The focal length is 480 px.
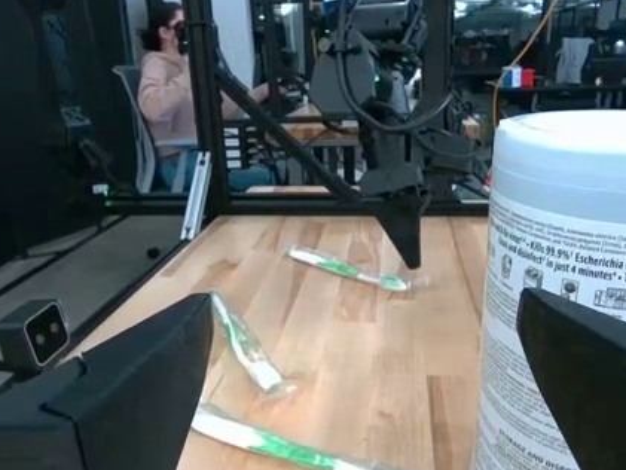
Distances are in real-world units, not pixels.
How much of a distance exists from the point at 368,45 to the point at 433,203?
1.273ft

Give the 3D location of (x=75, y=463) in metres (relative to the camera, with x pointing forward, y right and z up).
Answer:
(0.061, -0.030, -0.029)

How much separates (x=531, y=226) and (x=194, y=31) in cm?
69.7

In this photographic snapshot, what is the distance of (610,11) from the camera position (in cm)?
348.4

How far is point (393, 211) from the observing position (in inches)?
19.23

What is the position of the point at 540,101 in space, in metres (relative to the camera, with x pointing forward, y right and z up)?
(3.579, 1.719, 1.005)

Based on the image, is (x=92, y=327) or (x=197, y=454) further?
(x=92, y=327)

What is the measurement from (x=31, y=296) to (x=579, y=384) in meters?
2.875

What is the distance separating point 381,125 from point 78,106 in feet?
1.917

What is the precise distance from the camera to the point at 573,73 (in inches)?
140.43

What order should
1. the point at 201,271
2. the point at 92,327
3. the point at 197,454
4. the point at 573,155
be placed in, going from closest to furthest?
1. the point at 573,155
2. the point at 197,454
3. the point at 92,327
4. the point at 201,271

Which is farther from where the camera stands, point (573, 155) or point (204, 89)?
point (204, 89)

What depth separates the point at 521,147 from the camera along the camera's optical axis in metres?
0.157

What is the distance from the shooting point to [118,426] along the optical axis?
0.070 metres

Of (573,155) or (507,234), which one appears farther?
(507,234)

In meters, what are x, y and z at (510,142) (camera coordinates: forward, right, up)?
(0.162, 0.067, 0.032)

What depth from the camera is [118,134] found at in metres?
3.722

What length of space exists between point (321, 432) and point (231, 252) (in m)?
0.370

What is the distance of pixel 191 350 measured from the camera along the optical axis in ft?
0.308

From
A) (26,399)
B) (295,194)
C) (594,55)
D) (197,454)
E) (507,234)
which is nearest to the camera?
(26,399)

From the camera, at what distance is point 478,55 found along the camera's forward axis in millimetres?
3698

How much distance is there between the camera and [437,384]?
0.376 metres
